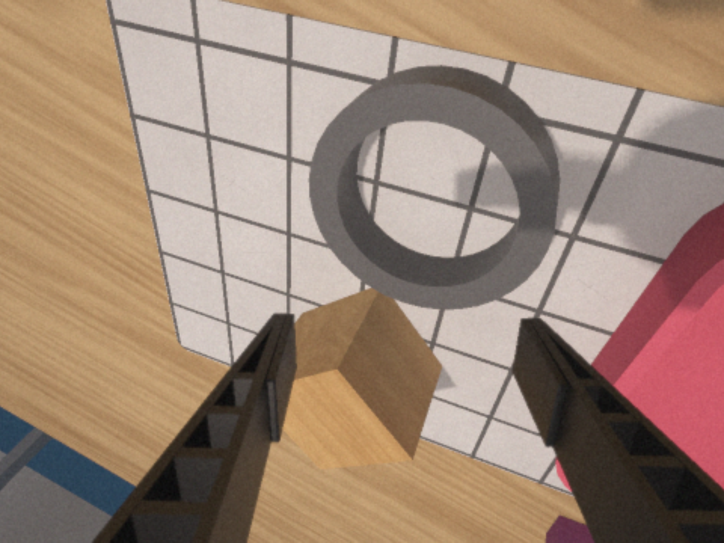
Q: Distance from camera to the block seen at column 359, row 383: does it exceed 50 cm?
A: No.
Q: What's the depth of pixel column 172, row 201 in this frame? No need to be exact.
A: 28 cm.
Q: In this picture, how far from the camera is pixel column 622, row 115? No need to be exact.
A: 18 cm.
Q: How far away from the viewer does pixel column 696, row 237 sit? No need to be exact.
A: 18 cm.
Q: Work out how far pixel column 151, row 94 is from the camera's viewpoint. No need to be exact.
A: 24 cm.
Q: What's the camera's distance to pixel column 147, row 459? No need to be exact.
A: 53 cm.
Q: Pixel column 139, row 415 and pixel column 451, row 160: which of them is farther from the lens?
A: Pixel column 139, row 415.
